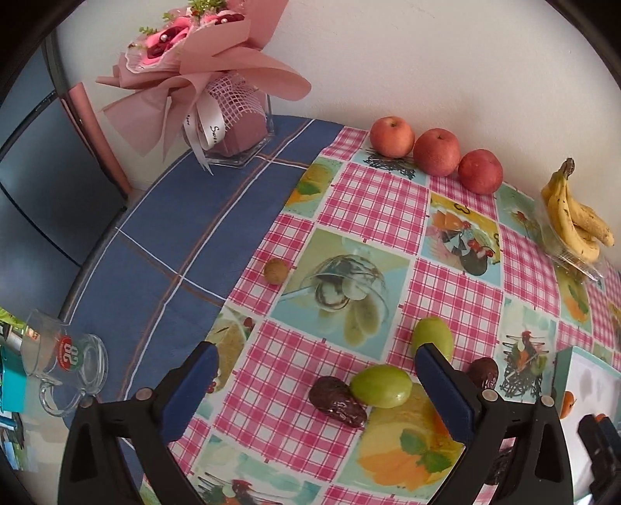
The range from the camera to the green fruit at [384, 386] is 6.3 inches.
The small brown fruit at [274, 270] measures 0.9 inches across.
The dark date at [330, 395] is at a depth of 6.5 inches.
